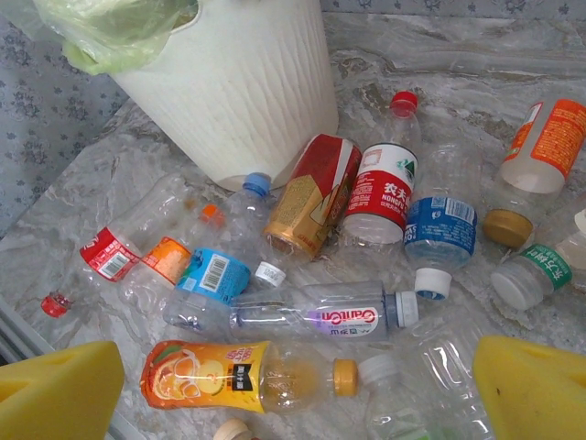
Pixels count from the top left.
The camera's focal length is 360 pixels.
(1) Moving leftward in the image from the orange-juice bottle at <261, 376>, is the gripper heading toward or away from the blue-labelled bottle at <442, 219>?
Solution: away from
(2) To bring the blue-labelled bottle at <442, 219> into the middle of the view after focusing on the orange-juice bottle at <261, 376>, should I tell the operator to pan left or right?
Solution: right
